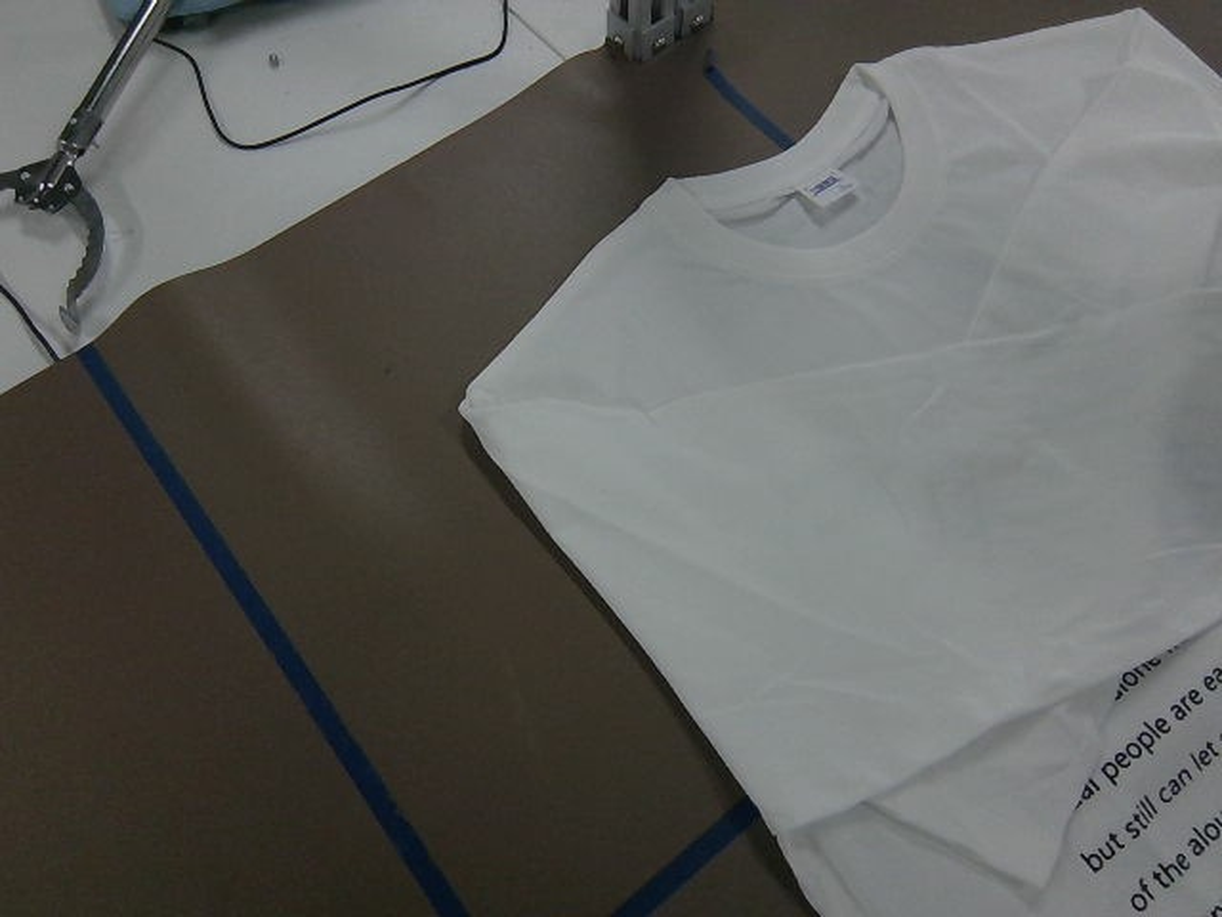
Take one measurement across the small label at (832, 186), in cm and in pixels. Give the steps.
Real size ≈ 3.0 cm
Edge pixels: (807, 200), (850, 177)
Size in the image = √((850 − 807)² + (200 − 177)²) = 49 px
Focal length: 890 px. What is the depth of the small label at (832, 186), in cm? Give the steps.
Distance from the camera = focal length × real size / size in the image = 890 × 3.0 / 49 = 54.5 cm
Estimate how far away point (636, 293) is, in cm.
49.3
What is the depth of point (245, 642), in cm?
41.2
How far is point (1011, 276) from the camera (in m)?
0.499
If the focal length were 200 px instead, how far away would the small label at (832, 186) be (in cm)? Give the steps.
Distance from the camera = focal length × real size / size in the image = 200 × 3.0 / 49 = 12.2 cm
